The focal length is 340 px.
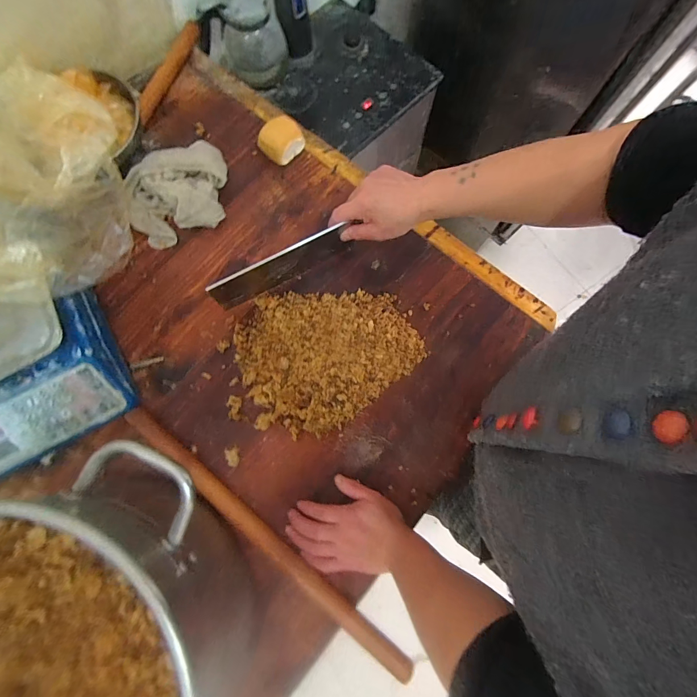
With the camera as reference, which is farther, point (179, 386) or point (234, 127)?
point (234, 127)

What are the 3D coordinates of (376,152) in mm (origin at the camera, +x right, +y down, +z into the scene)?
(69, -480, 827)

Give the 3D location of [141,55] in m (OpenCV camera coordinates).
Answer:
(-0.367, -0.519, 0.599)

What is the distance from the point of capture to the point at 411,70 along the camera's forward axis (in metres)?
0.694

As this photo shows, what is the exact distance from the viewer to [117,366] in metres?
0.455

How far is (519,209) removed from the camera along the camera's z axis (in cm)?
35.1

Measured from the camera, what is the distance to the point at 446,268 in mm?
530

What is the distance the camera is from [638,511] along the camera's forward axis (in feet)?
0.465

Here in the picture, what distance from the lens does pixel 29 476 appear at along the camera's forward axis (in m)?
0.462

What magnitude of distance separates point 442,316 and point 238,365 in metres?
0.312

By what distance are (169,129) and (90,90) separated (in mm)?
114

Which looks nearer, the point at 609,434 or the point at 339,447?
the point at 609,434

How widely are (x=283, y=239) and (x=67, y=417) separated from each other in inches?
15.09

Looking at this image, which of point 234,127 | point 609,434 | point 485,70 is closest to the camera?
point 609,434

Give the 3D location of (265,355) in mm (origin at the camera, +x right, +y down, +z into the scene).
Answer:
(-120, 10, 488)

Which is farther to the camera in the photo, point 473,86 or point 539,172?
point 473,86

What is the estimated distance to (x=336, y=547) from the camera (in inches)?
16.44

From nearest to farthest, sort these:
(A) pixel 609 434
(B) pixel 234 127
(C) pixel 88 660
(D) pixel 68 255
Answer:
(A) pixel 609 434, (C) pixel 88 660, (D) pixel 68 255, (B) pixel 234 127

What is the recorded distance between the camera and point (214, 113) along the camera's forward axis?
586 mm

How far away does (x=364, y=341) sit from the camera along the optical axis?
0.478 m

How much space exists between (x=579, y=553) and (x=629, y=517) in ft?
0.086

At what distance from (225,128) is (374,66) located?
1.155 feet

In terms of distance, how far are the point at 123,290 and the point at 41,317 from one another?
123 millimetres
